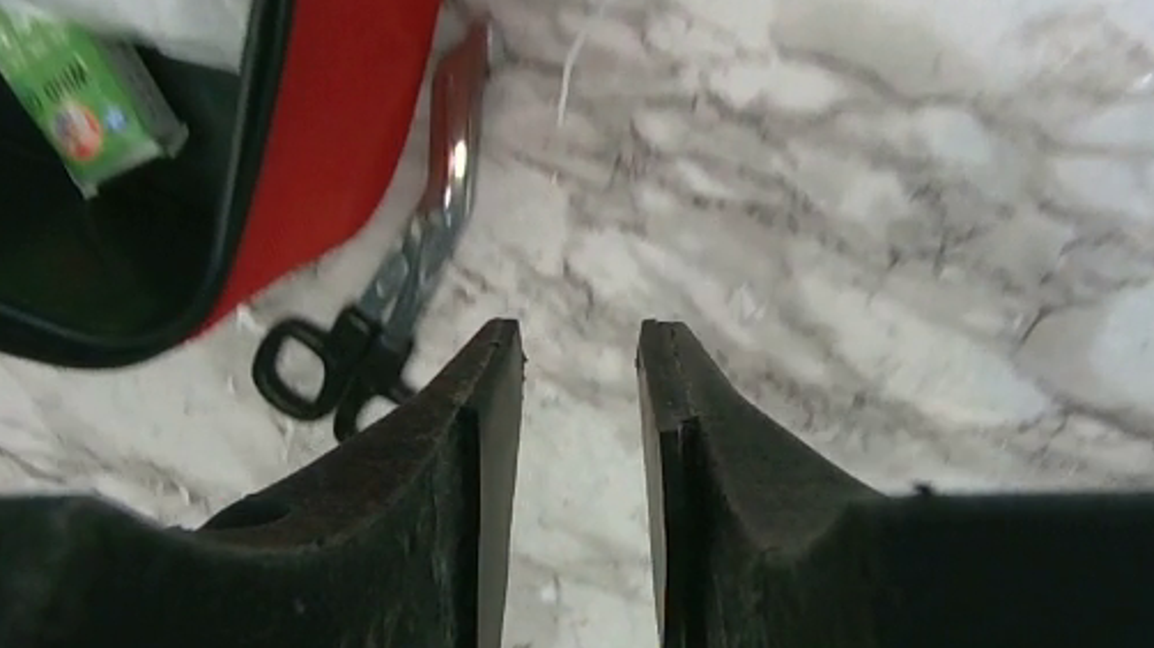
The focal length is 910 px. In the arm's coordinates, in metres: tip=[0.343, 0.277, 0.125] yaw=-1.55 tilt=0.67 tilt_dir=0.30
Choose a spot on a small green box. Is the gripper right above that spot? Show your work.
Small green box: pixel (83, 88)
Going straight down, the gripper lands at: (674, 199)
Error right in the picture ≈ -0.157 m
Error up in the picture ≈ 0.031 m
Picture right, in the arm's axes = (cos(yaw), sin(yaw)) = (cos(-1.55), sin(-1.55)) = (0.021, -1.000)
Picture up, in the arm's axes = (-sin(yaw), cos(yaw)) = (1.000, 0.021)
Move = error right × picture right + error up × picture up = -0.157 × (0.021, -1.000) + 0.031 × (1.000, 0.021) = (0.028, 0.158) m
New position = tip + move = (0.343, 0.277) + (0.028, 0.158) = (0.371, 0.435) m
Length of the move = √(0.028² + 0.158²) = 0.160 m
Lined up (within 0.02 m)? 0.160 ≥ 0.02, so no
